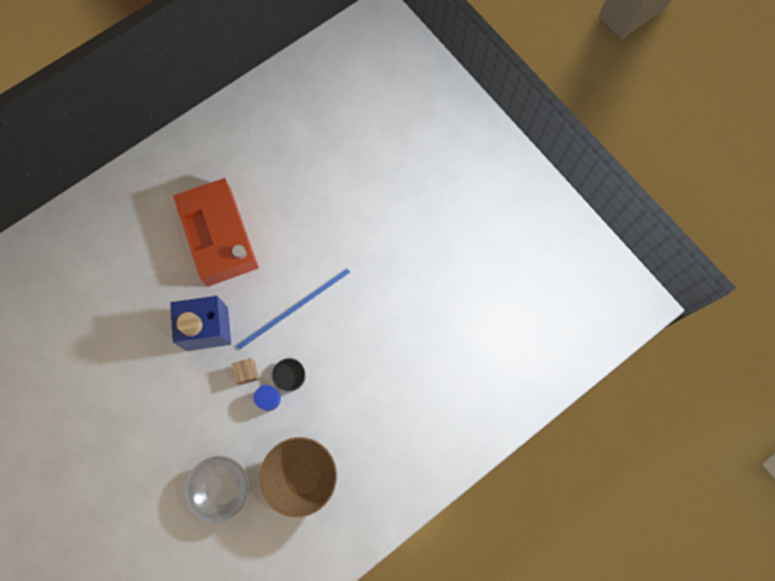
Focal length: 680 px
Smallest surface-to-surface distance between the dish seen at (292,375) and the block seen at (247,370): 2.3 centimeters
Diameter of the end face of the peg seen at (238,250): 1.9 centimeters
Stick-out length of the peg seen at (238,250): 1.7 centimeters
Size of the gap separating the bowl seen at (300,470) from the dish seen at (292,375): 8.4 centimeters
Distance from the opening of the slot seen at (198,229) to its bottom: 1.5 centimeters
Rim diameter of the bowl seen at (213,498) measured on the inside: 9.6 centimeters
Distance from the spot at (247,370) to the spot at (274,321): 9.9 centimeters
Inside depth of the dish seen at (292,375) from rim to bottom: 1.7 centimeters
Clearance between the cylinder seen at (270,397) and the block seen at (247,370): 1.7 centimeters
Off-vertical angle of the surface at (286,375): 90 deg
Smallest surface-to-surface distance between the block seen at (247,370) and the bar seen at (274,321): 2.5 centimeters
